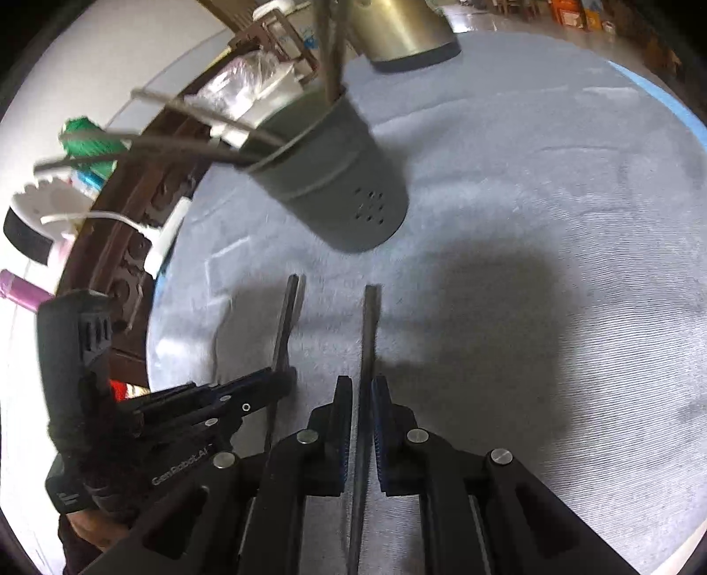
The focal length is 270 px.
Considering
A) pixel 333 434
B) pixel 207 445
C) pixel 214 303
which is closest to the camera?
pixel 333 434

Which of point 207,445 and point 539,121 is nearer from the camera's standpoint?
point 207,445

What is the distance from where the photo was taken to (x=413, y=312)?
6.20 inches

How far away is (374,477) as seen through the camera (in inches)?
5.31

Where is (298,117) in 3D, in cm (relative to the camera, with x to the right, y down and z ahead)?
(-3.9, -12.6, 14.2)

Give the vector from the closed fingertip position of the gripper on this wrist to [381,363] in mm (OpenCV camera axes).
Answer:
(13, -6, 27)

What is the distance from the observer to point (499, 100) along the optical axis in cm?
18.1

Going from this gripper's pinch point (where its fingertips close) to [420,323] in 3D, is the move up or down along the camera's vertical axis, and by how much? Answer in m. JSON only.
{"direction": "up", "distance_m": 0.030}

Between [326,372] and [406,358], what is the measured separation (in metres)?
0.055

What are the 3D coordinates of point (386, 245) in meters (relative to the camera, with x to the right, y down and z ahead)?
(0.020, -0.045, 0.183)

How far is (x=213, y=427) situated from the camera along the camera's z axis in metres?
0.114

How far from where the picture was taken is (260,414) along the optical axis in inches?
7.61

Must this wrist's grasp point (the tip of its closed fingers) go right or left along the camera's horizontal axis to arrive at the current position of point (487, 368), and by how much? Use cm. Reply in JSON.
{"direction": "right", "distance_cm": 6.6}

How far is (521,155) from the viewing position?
0.155 meters

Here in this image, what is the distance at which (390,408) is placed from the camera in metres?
0.097

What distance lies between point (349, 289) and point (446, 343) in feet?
0.254

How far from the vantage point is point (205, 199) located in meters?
0.402

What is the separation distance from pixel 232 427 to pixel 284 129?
18.5 centimetres

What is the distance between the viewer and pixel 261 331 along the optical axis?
22.1 cm

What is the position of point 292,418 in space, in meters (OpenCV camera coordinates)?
(-0.046, 0.075, 0.176)

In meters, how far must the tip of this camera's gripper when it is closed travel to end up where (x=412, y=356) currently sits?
0.037

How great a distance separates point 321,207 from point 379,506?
0.576 ft

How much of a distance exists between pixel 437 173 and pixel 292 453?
0.666ft

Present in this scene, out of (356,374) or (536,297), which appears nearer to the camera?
(536,297)

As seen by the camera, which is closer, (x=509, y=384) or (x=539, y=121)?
(x=509, y=384)

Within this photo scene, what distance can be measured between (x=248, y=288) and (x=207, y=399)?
128mm

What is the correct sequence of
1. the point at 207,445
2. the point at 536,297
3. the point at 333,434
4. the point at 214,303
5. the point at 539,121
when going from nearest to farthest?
the point at 333,434 < the point at 207,445 < the point at 536,297 < the point at 539,121 < the point at 214,303
